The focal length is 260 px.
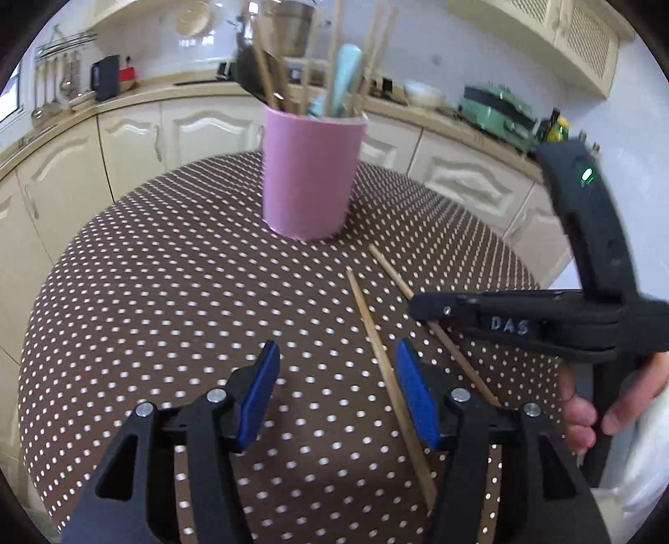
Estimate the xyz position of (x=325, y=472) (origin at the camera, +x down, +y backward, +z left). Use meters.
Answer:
(0.099, -0.106, 0.006)

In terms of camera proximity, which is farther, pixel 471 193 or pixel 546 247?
pixel 546 247

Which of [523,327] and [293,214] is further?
[293,214]

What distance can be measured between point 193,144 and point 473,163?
0.860 meters

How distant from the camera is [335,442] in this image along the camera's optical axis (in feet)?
0.389

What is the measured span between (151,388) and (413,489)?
0.525 feet

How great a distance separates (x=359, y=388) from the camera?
0.143 meters

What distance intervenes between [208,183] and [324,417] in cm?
27.8

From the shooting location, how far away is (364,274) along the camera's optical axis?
0.686ft

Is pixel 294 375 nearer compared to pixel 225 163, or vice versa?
pixel 294 375

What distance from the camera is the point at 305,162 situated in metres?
0.170

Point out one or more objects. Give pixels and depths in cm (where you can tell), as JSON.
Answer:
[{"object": "pink cup", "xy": [309, 176], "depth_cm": 17.9}, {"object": "long counter", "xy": [138, 94]}, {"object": "pale blue utensil", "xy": [346, 79], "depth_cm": 18.1}]

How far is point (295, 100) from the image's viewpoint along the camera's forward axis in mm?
175

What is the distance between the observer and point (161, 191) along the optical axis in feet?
0.802

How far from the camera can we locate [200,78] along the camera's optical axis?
2.020ft

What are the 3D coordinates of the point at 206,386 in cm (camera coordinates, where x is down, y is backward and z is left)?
(6.0, -12.4, 7.4)

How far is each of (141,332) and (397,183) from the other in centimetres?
35.7

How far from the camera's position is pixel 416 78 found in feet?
2.805
